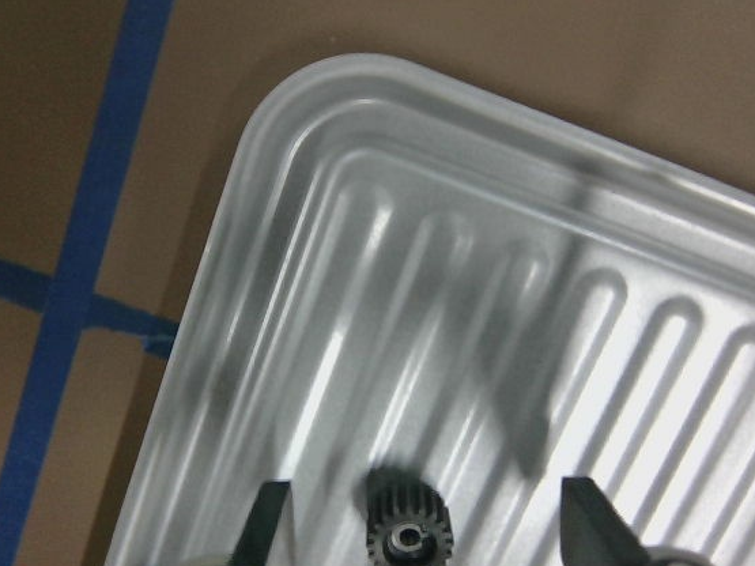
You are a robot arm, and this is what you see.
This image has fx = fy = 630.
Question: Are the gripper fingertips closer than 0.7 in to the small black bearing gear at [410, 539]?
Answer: yes

